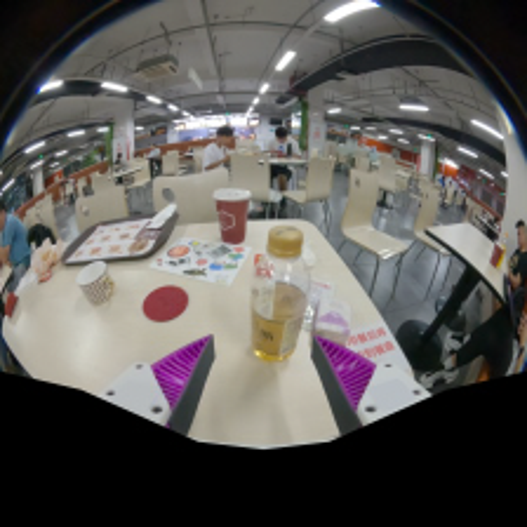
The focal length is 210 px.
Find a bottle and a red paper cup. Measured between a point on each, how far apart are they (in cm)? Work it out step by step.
Bottle: pixel (281, 283), depth ≈ 17.6 cm
Red paper cup: pixel (231, 203), depth ≈ 44.7 cm
Difference in the image plane ≈ 17.5 cm
Depth difference = 44.7 - 17.6 = 27.1 cm
Distance = sqrt(difference in the image plane^2 + depth difference^2) = sqrt(17.5^2 + 27.1^2) = 32.3 cm
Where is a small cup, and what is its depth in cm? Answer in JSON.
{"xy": [95, 281], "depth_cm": 28.3}
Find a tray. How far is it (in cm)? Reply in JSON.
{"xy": [168, 227], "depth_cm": 53.7}
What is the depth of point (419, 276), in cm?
168.3
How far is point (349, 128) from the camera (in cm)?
637.0
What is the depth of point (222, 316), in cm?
31.9
